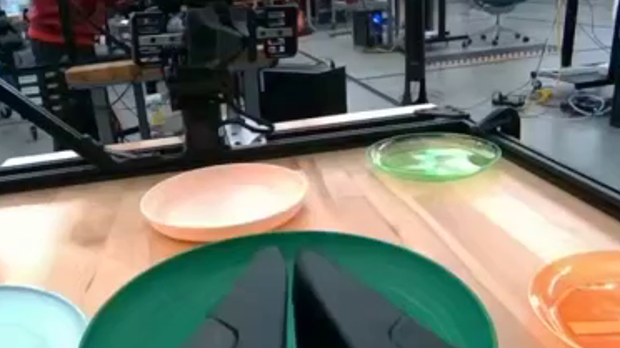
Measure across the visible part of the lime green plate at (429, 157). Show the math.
Physical size ≈ 15.2 cm
Opposite edges: (370, 157), (499, 157)
Size in the image = 499 - 370 = 129 px
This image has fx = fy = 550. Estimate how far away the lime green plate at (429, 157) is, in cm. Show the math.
Depth = focal length · physical size / size in the image = 550 · 15.2 / 129 = 64.8 cm
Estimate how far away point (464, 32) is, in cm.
459.2
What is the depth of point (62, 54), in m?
1.989
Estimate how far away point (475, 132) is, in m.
0.752
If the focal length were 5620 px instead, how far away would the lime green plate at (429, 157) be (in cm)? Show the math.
Depth = focal length · physical size / size in the image = 5620 · 15.2 / 129 = 662.2 cm
